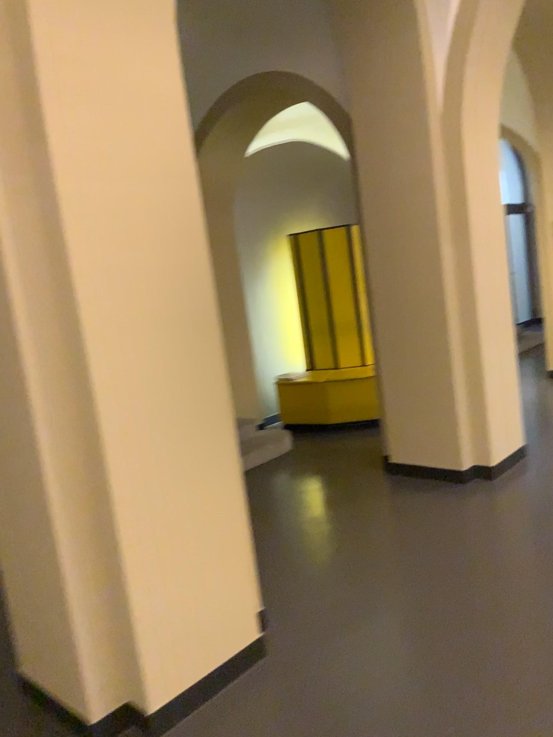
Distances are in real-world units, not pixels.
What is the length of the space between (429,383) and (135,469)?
2.50 meters

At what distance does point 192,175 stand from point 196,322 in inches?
20.5

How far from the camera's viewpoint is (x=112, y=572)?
6.84 feet

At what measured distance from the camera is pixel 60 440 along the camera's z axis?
6.44ft

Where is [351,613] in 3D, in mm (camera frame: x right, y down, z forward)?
(326, 1080, 2625)

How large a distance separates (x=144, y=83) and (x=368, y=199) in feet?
7.51

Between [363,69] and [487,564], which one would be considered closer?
[487,564]

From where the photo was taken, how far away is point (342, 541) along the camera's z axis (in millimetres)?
3348

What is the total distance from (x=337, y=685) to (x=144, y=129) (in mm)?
2034

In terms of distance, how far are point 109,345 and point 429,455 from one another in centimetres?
278

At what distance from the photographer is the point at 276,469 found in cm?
487

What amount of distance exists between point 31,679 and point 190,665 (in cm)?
82

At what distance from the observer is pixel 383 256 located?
4.09 m

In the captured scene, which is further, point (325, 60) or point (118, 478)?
point (325, 60)

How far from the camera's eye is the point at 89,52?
1896 millimetres

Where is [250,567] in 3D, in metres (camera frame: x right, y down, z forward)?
(-0.09, 0.79, 2.36)

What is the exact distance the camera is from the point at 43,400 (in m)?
1.93

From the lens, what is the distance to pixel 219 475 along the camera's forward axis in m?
2.26

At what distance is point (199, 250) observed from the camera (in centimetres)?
221

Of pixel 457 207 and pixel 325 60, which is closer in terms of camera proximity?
pixel 457 207

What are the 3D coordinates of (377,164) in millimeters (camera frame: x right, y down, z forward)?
(663, -1276, 3992)

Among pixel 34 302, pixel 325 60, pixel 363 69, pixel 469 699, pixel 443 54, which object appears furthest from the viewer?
pixel 325 60

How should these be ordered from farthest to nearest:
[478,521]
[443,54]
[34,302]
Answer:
[443,54] > [478,521] > [34,302]
